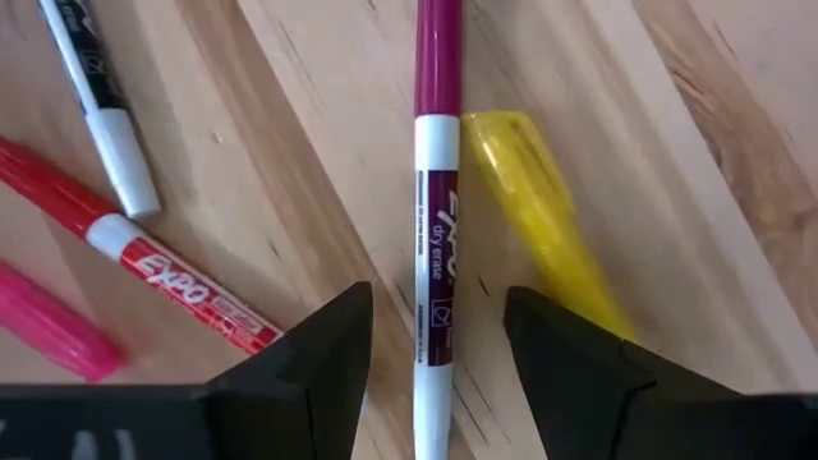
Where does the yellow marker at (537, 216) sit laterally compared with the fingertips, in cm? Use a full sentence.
The left/right displacement of the yellow marker at (537, 216) relative to the tool tip is 2.0 cm right.
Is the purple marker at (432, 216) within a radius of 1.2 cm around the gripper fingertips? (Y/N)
N.
